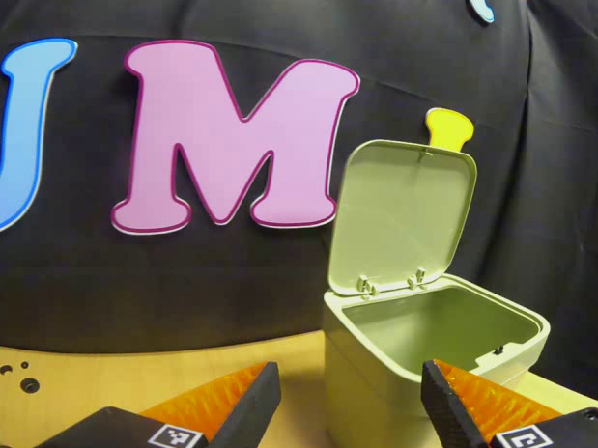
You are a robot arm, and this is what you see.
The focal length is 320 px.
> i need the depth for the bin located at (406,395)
18.7 centimetres.
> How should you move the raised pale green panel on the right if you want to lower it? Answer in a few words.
Swing it down gently.
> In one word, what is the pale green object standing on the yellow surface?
Bin
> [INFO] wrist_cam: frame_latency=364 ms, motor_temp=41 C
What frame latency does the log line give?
The frame latency is 364 ms.
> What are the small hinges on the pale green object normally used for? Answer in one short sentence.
They let a lid swing open and shut.
